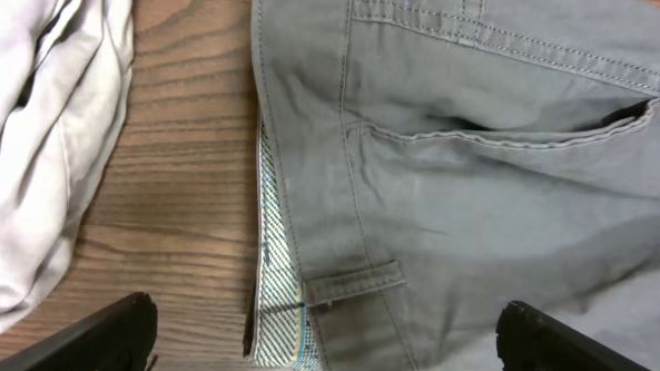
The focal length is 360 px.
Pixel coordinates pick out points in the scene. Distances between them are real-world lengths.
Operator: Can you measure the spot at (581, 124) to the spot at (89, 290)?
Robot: 0.298 m
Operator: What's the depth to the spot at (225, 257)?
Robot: 0.196 m
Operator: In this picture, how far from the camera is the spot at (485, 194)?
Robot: 0.217 m
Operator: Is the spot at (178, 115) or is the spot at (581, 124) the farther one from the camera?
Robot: The spot at (581, 124)
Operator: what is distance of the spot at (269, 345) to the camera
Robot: 0.192 m
